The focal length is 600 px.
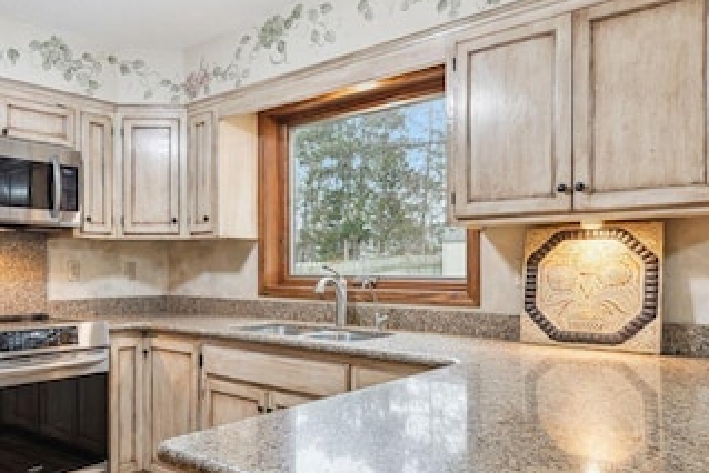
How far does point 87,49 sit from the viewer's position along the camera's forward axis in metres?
3.13

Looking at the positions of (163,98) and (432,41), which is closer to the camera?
(432,41)

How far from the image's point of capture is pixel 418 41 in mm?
2504

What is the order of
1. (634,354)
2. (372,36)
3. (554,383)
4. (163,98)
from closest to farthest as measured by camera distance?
(554,383) < (634,354) < (372,36) < (163,98)

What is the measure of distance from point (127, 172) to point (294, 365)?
5.16ft

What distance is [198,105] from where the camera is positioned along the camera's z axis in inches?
130

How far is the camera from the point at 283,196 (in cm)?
343

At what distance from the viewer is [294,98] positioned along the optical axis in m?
2.94

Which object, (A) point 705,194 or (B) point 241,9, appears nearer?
(A) point 705,194

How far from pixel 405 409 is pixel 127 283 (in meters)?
2.74

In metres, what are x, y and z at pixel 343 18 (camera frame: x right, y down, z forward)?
(-0.08, -0.95, 2.73)

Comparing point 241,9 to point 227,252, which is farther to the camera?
point 227,252

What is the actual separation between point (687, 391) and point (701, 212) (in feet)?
1.94

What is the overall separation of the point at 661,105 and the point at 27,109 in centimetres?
265

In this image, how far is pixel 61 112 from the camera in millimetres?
2957

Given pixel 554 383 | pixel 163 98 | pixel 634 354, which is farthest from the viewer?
pixel 163 98

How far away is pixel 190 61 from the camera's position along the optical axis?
3.38 m

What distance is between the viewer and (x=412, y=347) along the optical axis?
2.25 metres

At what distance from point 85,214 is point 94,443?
1.18 meters

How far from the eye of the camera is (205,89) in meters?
3.28

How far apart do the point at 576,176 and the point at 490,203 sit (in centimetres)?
29

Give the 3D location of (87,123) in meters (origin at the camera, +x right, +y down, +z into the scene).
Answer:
(-1.45, -0.61, 3.09)

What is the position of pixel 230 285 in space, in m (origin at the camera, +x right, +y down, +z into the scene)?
(-0.75, 0.29, 3.47)
